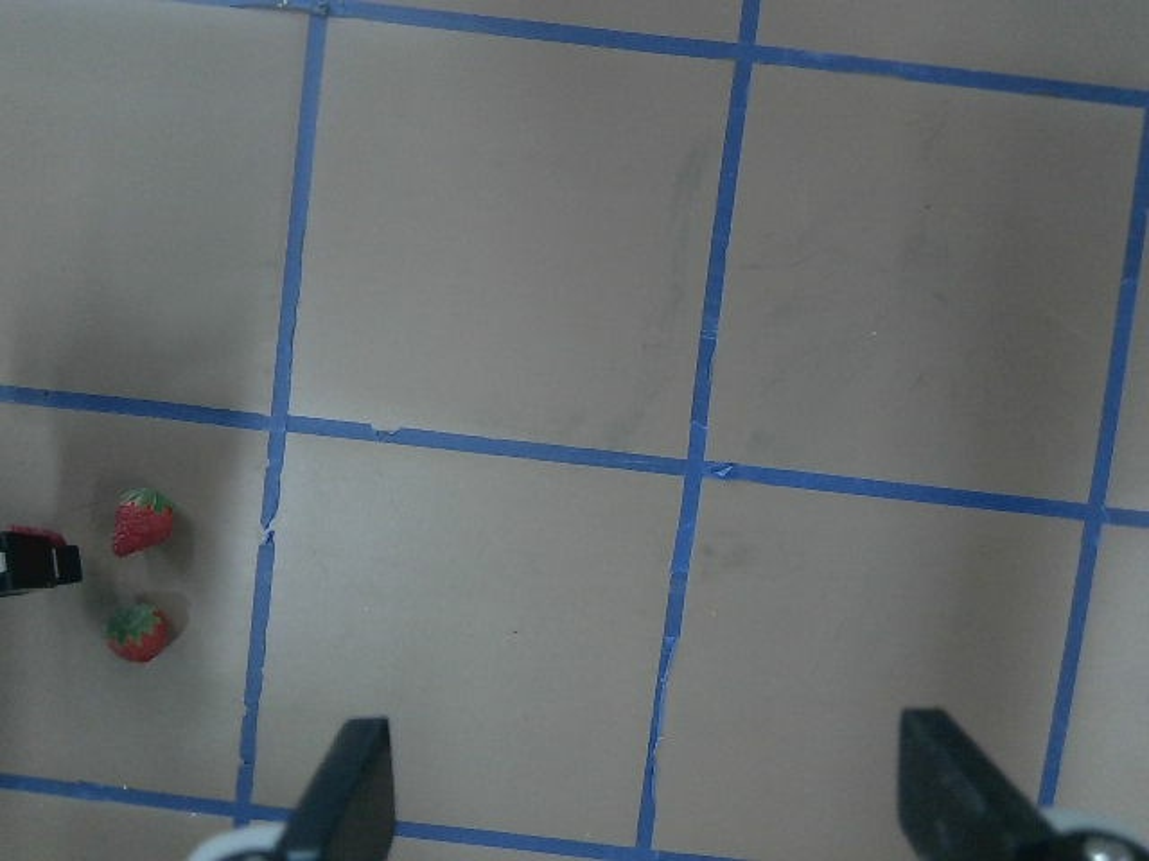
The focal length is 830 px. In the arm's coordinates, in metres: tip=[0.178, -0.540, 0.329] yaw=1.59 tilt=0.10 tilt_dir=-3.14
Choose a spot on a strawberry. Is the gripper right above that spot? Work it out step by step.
Strawberry: at (146, 515)
Going straight down, the gripper lands at: (604, 528)
Error right in the picture ≈ -0.255 m
Error up in the picture ≈ 0.017 m
Picture right, in the arm's axes = (cos(yaw), sin(yaw)) = (cos(1.59), sin(1.59)) = (-0.019, 1.000)
Picture up, in the arm's axes = (-sin(yaw), cos(yaw)) = (-1.000, -0.019)
Move = error right × picture right + error up × picture up = -0.255 × (-0.019, 1.000) + 0.017 × (-1.000, -0.019) = (-0.012, -0.255) m
New position = tip + move = (0.178, -0.540) + (-0.012, -0.255) = (0.166, -0.795) m
Distance to move = √((-0.012)² + (-0.255)²) = 0.255 m
Lined up (within 0.02 m)? 0.255 ≥ 0.02, so no
